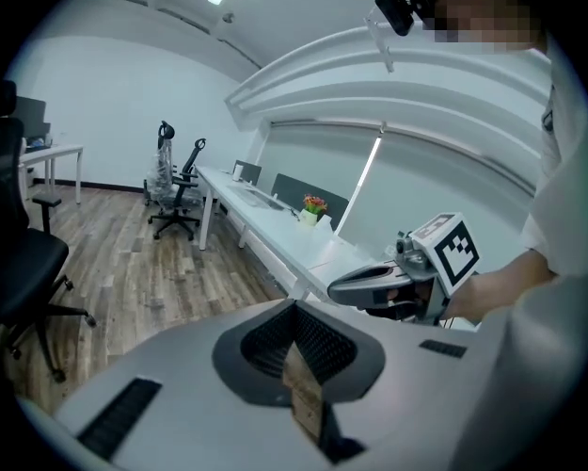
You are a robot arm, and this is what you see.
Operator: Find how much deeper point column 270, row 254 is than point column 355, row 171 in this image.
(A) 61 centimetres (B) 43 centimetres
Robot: (A)
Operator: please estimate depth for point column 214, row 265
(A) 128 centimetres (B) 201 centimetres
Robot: (A)
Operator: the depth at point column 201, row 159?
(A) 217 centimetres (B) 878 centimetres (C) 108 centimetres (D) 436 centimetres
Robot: (A)
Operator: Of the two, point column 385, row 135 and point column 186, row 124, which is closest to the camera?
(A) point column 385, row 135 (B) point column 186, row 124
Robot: (A)
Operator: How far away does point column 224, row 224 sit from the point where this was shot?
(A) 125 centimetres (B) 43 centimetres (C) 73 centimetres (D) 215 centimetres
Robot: (D)
